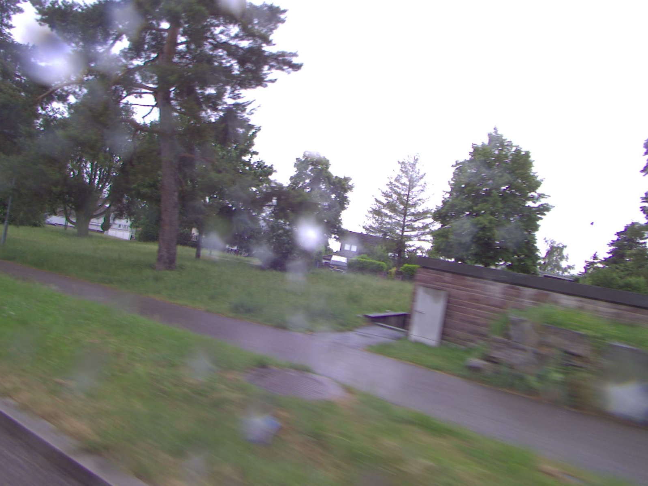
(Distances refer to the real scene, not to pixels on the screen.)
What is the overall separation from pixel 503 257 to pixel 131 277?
1946 cm

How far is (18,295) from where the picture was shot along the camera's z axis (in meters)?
6.83

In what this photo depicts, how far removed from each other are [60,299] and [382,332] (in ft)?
21.2

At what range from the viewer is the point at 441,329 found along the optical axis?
26.6 feet

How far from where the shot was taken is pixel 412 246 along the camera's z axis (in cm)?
4659

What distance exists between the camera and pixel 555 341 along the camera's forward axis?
18.3 feet

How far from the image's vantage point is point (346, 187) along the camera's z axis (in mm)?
30629

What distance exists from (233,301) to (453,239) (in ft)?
57.1

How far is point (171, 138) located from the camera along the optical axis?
11.8 metres

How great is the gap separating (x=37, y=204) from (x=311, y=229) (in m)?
14.6

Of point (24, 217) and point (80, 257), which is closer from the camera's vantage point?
point (24, 217)

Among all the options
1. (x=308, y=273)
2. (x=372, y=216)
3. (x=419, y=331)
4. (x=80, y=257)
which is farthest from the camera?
(x=372, y=216)

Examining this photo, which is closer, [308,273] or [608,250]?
[308,273]

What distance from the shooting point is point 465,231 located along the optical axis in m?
24.6

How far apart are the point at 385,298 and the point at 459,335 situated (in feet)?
25.1

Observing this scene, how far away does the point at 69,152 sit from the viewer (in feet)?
40.3

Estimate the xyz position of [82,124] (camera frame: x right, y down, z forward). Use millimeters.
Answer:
(-6119, -2883, 10046)

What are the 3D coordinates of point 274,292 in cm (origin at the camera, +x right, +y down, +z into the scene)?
(-138, 132, 1105)

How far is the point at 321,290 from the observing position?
48.0 ft

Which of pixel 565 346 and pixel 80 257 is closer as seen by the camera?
pixel 565 346

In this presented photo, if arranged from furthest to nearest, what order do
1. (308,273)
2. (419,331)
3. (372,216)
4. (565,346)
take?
1. (372,216)
2. (308,273)
3. (419,331)
4. (565,346)

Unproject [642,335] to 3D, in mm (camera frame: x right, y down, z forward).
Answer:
(4406, 1240, 5624)

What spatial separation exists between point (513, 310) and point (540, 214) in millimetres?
19818
